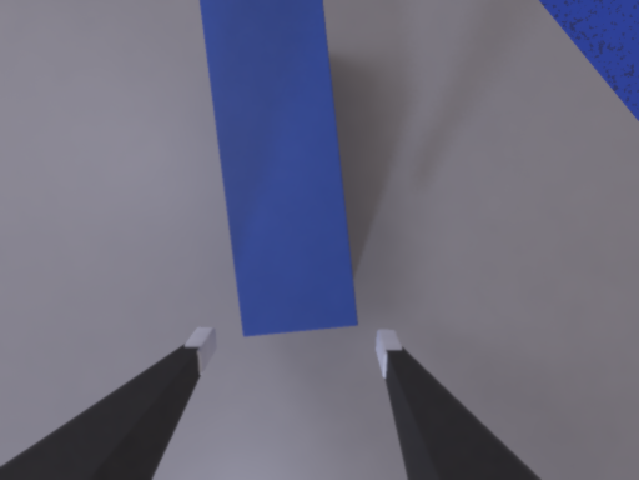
Prompt: Please tell me the depth of the spot at (492, 23) as seen from the camera. Tell me briefly.
Response: About 0.135 m from the camera.

Prompt: If I drew a straight line from the spot at (492, 23) to the spot at (348, 96), how long would it be? Tell me briefly.
Response: My estimate is 0.074 m.

Prompt: Measure how much further back the spot at (462, 78) is relative to the block at pixel (280, 164). Tell me briefly.
Response: Something like 0.041 m.

Prompt: How far is the spot at (151, 248) from me, looking through this camera? Tell me briefly.
Response: I'd say 0.148 m.

Prompt: How far from the camera would you say the spot at (191, 424) is? Tell me briefly.
Response: It's about 0.152 m away.

